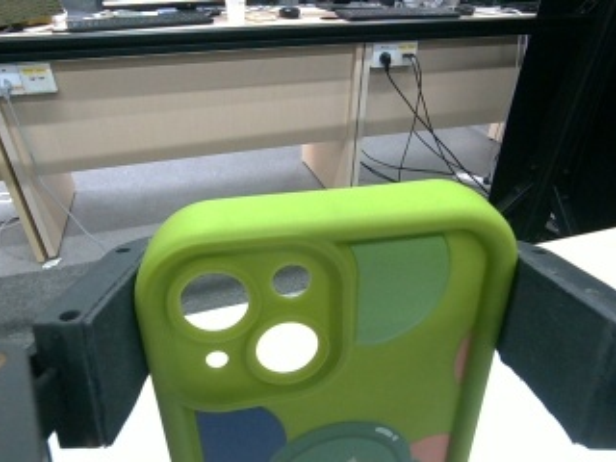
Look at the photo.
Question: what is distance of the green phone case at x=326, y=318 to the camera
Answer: 7.9cm

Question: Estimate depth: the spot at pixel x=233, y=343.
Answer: 7.8cm

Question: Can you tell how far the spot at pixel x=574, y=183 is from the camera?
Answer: 135.3cm

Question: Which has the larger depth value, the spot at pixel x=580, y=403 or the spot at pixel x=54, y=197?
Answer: The spot at pixel x=54, y=197

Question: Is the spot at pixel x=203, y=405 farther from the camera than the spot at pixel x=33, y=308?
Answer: Nope

